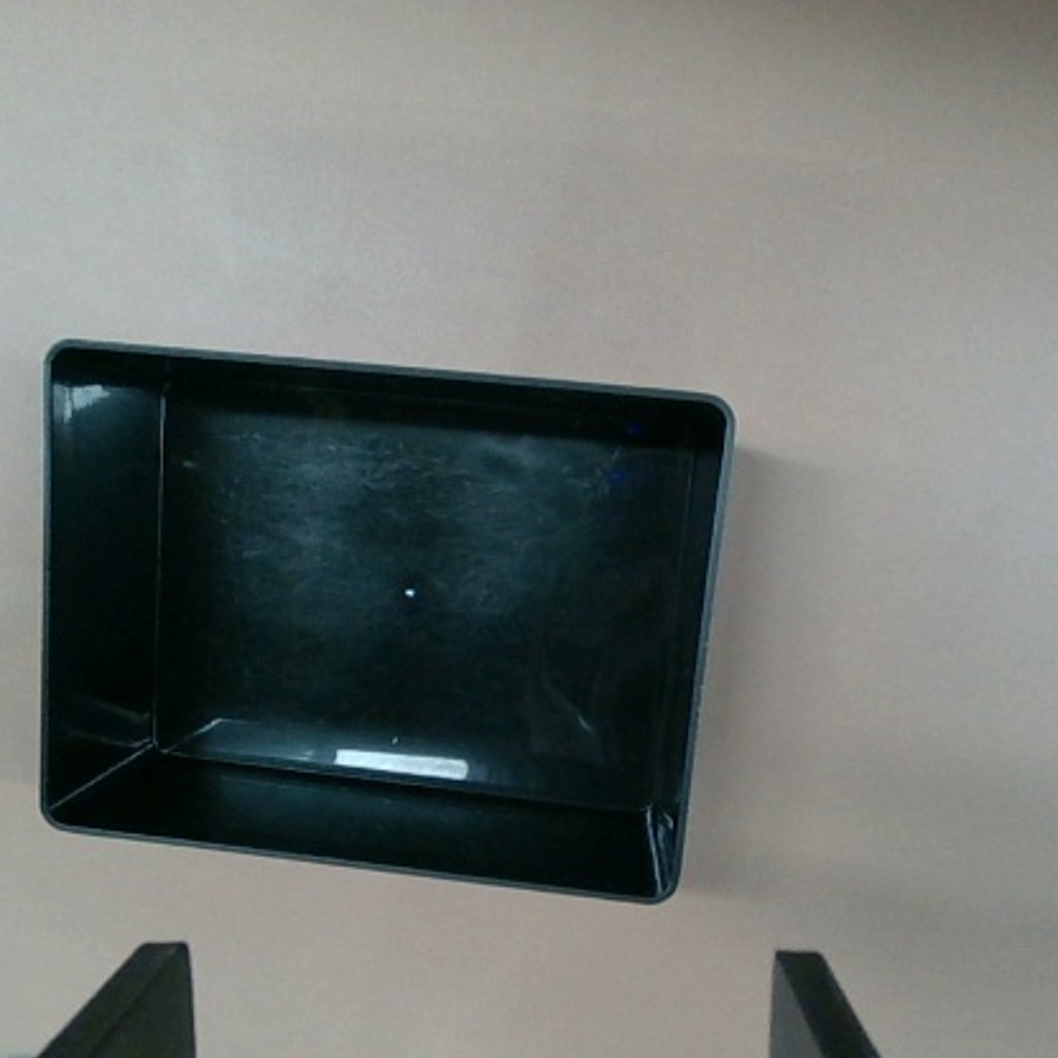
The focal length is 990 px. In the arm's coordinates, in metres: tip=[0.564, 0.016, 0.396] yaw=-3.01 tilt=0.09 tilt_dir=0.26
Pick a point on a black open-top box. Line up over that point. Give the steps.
Black open-top box: at (108, 587)
Going straight down, the gripper lands at: (591, 633)
Gap right in the picture ≈ -0.251 m
Gap up in the picture ≈ 0.032 m
Picture right, in the arm's axes = (cos(yaw), sin(yaw)) = (cos(-3.01), sin(-3.01)) = (-0.991, -0.131)
Picture up, in the arm's axes = (-sin(yaw), cos(yaw)) = (0.131, -0.991)
Move = gap right × picture right + gap up × picture up = -0.251 × (-0.991, -0.131) + 0.032 × (0.131, -0.991) = (0.253, 0.001) m
New position = tip + move = (0.564, 0.016) + (0.253, 0.001) = (0.817, 0.017) m
Distance to move = √(0.253² + 0.001²) = 0.253 m
Lined up before moving (within 0.02 m)? 0.253 ≥ 0.02, so no
